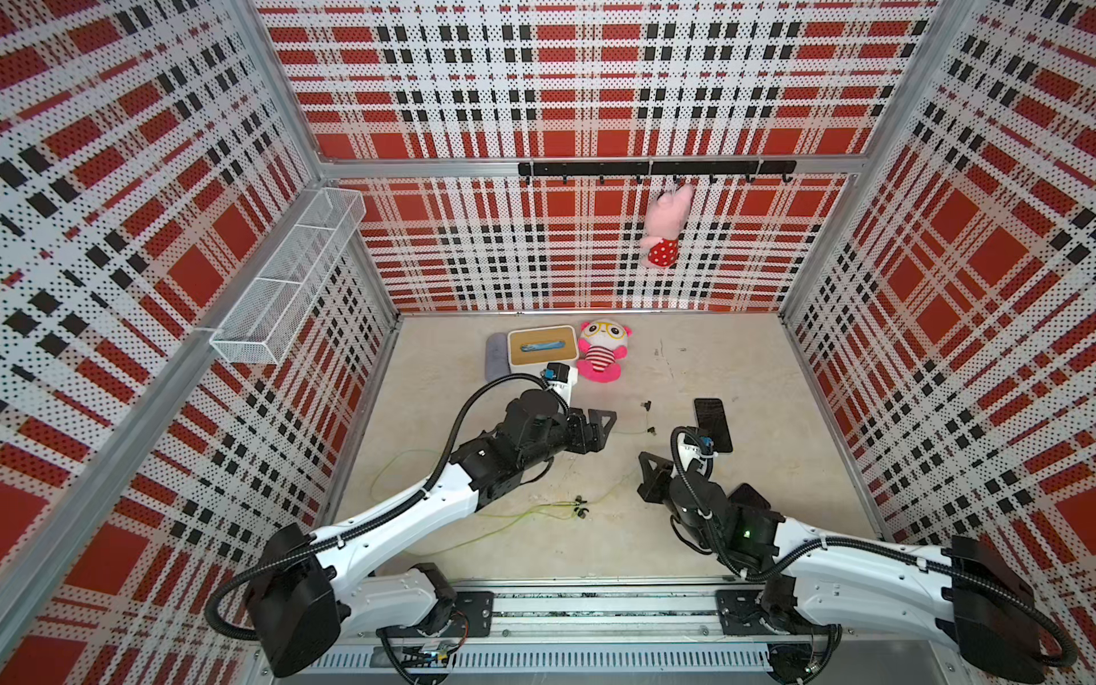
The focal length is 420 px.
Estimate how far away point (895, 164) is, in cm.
86.5
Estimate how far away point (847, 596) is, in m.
0.577
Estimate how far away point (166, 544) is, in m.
0.582
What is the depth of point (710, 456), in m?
0.682
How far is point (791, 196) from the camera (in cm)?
99.1
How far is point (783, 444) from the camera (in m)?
0.968
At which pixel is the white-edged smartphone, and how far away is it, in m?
(705, 409), 0.994 m
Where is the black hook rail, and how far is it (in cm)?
(561, 169), 90.1 cm
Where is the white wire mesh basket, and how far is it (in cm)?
(261, 331), 69.3 cm
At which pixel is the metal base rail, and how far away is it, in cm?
(501, 628), 73.9 cm
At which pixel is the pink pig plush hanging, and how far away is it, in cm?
(667, 213), 92.7 cm
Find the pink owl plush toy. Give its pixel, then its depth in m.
(604, 342), 1.084 m
